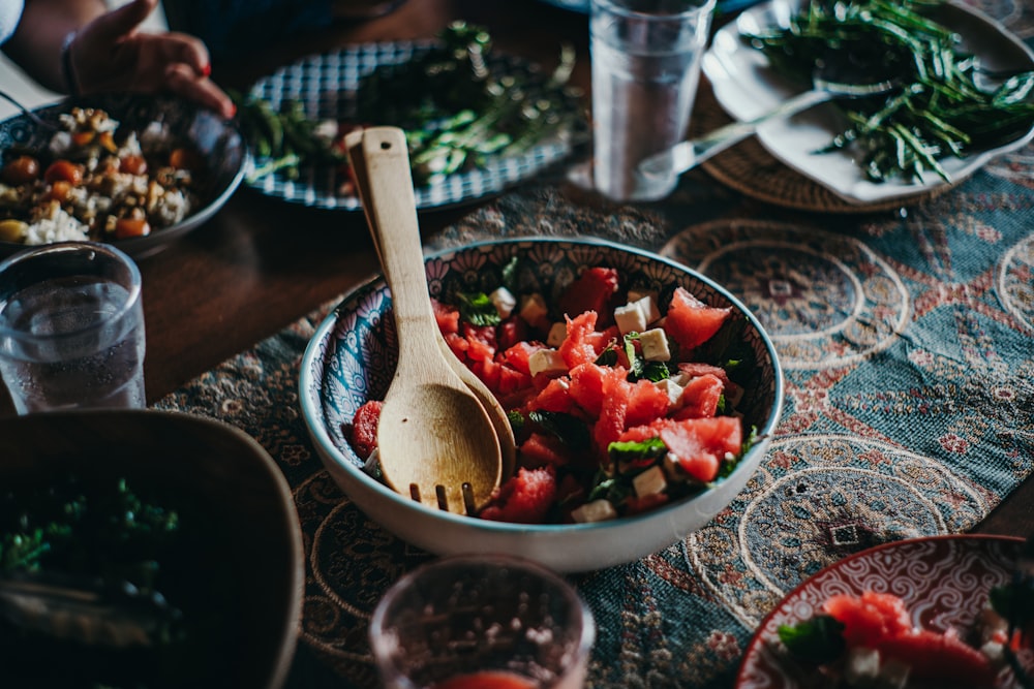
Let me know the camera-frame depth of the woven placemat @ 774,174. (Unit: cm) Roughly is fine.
97cm.

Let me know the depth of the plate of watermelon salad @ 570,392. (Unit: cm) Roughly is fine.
71cm.

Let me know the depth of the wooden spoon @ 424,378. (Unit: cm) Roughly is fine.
72cm.

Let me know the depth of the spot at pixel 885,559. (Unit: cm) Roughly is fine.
66cm.

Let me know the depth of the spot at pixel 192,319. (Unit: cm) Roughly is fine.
85cm.

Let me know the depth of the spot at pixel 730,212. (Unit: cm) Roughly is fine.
94cm.

